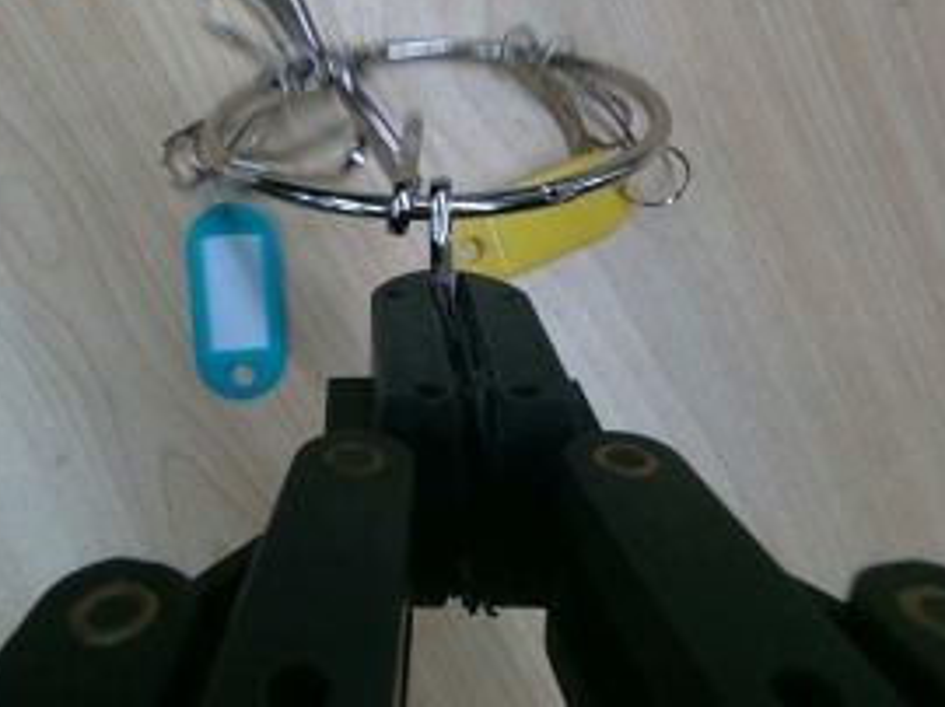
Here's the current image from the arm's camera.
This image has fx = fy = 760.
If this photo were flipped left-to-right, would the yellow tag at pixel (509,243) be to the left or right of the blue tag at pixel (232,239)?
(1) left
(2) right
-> 1
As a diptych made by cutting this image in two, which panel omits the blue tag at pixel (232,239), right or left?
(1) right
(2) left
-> 1
